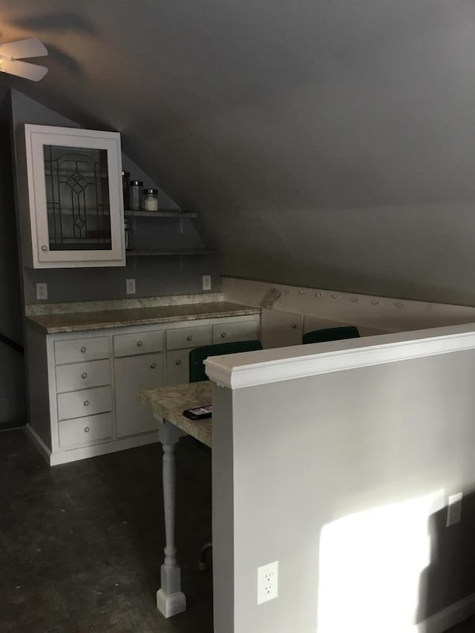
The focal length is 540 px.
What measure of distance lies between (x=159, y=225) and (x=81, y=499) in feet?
6.86

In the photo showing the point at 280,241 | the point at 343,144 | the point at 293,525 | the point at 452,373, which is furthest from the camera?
the point at 280,241

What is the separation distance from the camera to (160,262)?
4.14m

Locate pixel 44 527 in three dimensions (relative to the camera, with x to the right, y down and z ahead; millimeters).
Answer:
(-958, 1048, 2666)

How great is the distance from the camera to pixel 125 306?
4.00 m

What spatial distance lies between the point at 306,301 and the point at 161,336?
1008 mm

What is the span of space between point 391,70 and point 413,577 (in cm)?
175

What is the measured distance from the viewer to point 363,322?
3180 millimetres

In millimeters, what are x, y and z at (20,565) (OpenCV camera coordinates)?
(-956, 1095, 2361)

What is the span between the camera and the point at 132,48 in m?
2.32

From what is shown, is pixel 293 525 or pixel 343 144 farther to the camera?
pixel 343 144

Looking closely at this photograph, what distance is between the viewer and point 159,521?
271 cm

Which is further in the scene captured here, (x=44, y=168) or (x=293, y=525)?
(x=44, y=168)

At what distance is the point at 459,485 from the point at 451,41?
1495mm

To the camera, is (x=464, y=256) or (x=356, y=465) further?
(x=464, y=256)

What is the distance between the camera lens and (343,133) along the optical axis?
85.9 inches

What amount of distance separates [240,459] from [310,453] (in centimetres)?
24

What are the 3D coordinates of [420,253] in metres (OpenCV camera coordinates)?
(0.86, -0.30, 2.51)

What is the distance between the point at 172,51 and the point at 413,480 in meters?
1.92

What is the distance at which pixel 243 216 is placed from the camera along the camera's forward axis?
345 cm

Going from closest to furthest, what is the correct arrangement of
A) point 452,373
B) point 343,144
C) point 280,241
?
point 452,373, point 343,144, point 280,241

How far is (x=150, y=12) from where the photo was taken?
78.1 inches

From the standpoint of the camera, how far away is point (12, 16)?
90.2 inches
